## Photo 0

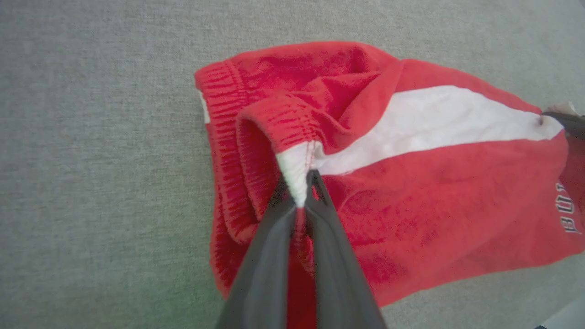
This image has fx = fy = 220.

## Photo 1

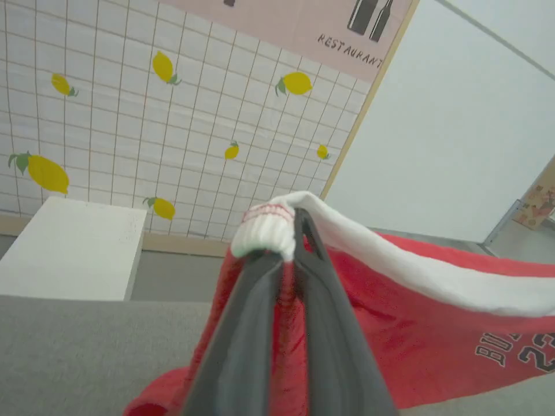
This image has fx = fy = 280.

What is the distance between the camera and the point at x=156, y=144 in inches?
25.4

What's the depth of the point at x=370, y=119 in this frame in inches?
35.4

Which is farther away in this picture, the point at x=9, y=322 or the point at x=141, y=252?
point at x=141, y=252

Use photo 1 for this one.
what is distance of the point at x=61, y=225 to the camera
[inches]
23.9

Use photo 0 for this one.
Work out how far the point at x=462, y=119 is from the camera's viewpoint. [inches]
6.0

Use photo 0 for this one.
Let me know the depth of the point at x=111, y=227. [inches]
3.9

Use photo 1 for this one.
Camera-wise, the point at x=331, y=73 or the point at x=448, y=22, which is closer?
point at x=331, y=73

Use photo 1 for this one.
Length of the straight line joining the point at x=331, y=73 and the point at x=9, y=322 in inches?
26.8

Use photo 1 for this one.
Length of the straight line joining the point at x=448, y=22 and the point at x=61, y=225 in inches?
44.6

